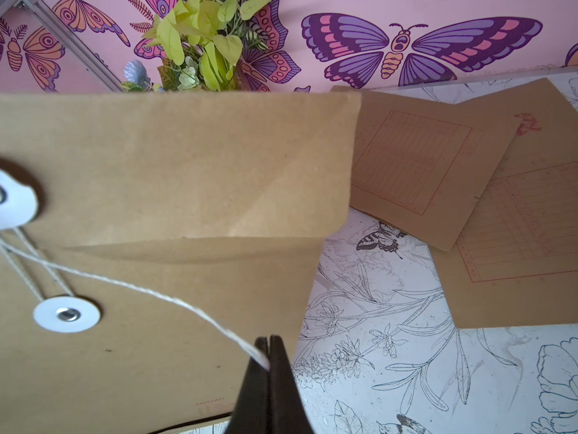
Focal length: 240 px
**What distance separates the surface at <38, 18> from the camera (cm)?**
55 cm

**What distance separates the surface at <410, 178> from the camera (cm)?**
43 cm

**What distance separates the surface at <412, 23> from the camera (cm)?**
44 cm

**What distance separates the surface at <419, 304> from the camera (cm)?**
36 cm

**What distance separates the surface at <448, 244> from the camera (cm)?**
37 cm

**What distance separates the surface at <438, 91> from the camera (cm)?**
48 cm

